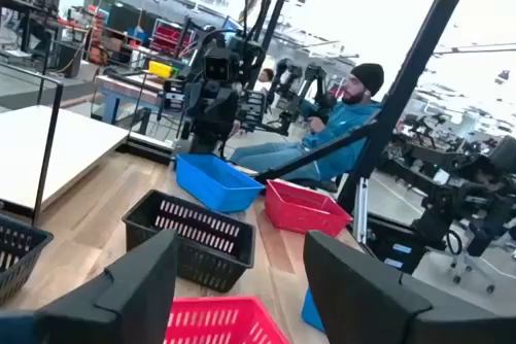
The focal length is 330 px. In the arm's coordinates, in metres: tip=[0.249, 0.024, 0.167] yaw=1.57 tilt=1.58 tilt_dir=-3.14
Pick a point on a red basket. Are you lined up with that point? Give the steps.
Red basket: pixel (225, 330)
Going straight down, the gripper lands: below the image
Gap right in the image ≈ 0.050 m
Gap up in the image ≈ 0.154 m
Image right, in the arm's axes = (cos(yaw), sin(yaw)) = (cos(1.57), sin(1.57)) = (0.001, 1.000)
Image up, in the arm's axes = (-sin(yaw), cos(yaw)) = (-1.000, 0.001)
Move = gap right × image right + gap up × image up = 0.050 × (0.001, 1.000) + 0.154 × (-1.000, 0.001) = (-0.154, 0.050) m
Goal = tip + move = (0.249, 0.024) + (-0.154, 0.050) = (0.095, 0.074) m
Distance to move = √((-0.154)² + 0.050²) = 0.162 m
Lined up (within 0.02 m)? 0.162 ≥ 0.02, so no
